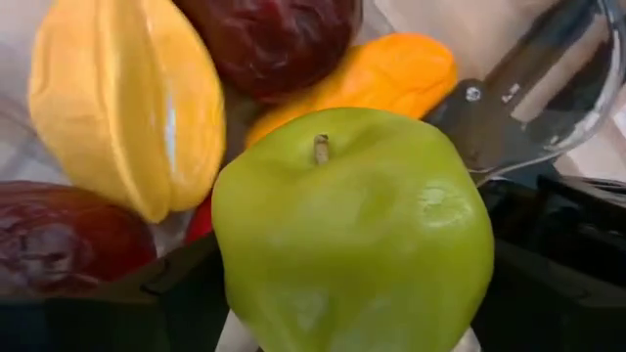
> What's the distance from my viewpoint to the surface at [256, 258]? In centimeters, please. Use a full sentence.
From the viewpoint of this photo, the surface at [256, 258] is 6.8 centimeters away.
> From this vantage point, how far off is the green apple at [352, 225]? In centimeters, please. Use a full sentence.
The green apple at [352, 225] sits 6.3 centimeters from the camera.
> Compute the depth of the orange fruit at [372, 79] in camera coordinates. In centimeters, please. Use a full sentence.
As far as I can tell, the orange fruit at [372, 79] is 14.1 centimeters from the camera.
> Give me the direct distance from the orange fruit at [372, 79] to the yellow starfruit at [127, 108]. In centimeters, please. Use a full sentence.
The distance from the orange fruit at [372, 79] to the yellow starfruit at [127, 108] is 9.8 centimeters.
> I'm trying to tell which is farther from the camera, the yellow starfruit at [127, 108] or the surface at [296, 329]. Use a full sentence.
Looking at the yellow starfruit at [127, 108] and the surface at [296, 329], the one further back is the yellow starfruit at [127, 108].
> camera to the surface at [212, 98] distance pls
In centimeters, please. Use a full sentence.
The range from the camera to the surface at [212, 98] is 12.3 centimeters.
